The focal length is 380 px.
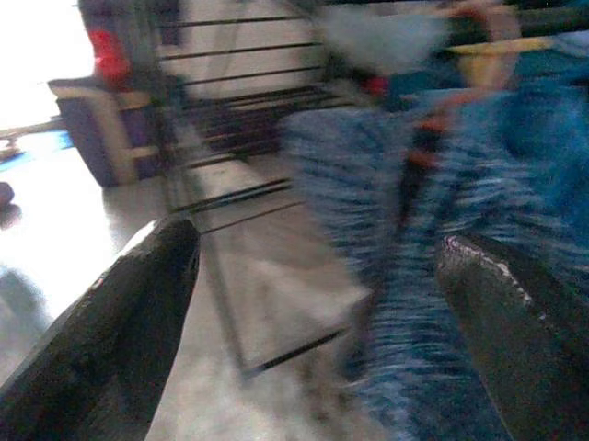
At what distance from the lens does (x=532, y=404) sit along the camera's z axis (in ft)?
0.215

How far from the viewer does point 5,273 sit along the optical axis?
2.689 ft

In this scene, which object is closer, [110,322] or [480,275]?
[110,322]

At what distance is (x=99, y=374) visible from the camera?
0.189ft

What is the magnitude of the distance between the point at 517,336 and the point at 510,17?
0.863 ft

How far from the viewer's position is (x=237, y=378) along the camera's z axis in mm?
886

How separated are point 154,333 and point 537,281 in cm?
7.3

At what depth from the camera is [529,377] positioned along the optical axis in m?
0.066

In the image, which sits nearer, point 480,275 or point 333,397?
point 480,275

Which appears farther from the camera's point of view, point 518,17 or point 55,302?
point 55,302

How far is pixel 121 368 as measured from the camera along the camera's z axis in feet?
0.202

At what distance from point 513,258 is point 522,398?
0.027 m

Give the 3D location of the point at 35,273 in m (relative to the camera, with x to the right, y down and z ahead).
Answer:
(-0.821, 0.163, 1.154)

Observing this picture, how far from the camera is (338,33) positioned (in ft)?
0.765

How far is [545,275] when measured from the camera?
0.072m

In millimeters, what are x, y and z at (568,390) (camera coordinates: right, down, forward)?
(42, 27, 59)
